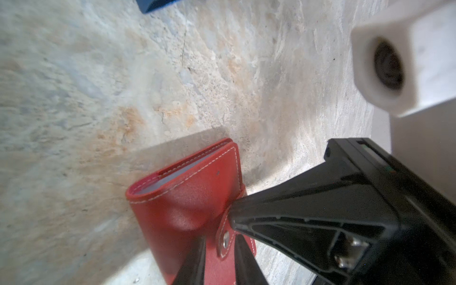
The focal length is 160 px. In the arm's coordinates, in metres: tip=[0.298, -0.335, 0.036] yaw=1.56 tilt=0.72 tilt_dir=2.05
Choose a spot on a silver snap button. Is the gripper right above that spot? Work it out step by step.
Silver snap button: pixel (225, 238)
Spot straight below the gripper: (210, 234)
Gap right in the image ≈ 0.013 m
Gap up in the image ≈ -0.008 m
Image right, in the arm's axes = (cos(yaw), sin(yaw)) = (cos(1.56), sin(1.56)) = (0.011, 1.000)
Image up, in the arm's axes = (-sin(yaw), cos(yaw)) = (-1.000, 0.011)
Move = gap right × image right + gap up × image up = 0.013 × (0.011, 1.000) + (-0.008) × (-1.000, 0.011) = (0.008, 0.013) m
Target = tip + move = (0.298, -0.335) + (0.008, 0.013) = (0.306, -0.322) m
Distance to move = √(0.008² + 0.013²) = 0.015 m
Lined up (within 0.02 m)? 0.015 < 0.02, so yes
